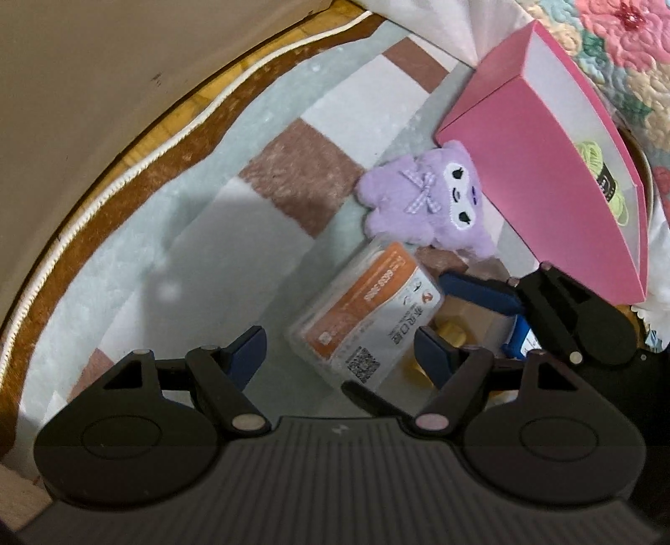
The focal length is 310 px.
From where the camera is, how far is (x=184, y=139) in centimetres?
17.5

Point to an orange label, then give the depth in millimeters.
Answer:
(372,319), 165 millimeters

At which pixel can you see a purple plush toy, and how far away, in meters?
(427, 206), 0.198 meters

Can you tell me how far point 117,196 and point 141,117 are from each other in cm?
5.1

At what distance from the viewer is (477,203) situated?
0.704 ft

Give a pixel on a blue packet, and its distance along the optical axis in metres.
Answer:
(521, 336), 0.240 metres

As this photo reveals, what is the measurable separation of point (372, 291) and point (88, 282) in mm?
164

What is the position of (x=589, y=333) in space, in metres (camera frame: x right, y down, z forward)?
(0.128, 0.038, 0.118)

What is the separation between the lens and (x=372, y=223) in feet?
0.640

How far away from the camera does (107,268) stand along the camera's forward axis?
143mm

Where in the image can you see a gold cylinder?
(450, 336)

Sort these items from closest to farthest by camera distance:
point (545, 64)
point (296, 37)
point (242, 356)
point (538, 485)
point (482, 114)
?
point (538, 485), point (242, 356), point (482, 114), point (296, 37), point (545, 64)

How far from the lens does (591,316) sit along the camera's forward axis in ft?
0.408

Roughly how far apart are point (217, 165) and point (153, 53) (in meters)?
0.084

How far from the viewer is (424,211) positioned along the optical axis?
0.197 meters

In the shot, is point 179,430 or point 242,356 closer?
point 179,430

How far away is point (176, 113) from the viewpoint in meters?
0.177

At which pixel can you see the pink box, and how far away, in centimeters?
(540,168), 20.2 centimeters

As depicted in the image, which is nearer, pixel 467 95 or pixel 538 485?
pixel 538 485

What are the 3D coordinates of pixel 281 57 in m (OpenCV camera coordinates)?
(-0.046, -0.166, 0.216)

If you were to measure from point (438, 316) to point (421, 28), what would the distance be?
320mm

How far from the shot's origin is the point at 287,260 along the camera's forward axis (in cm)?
18.6
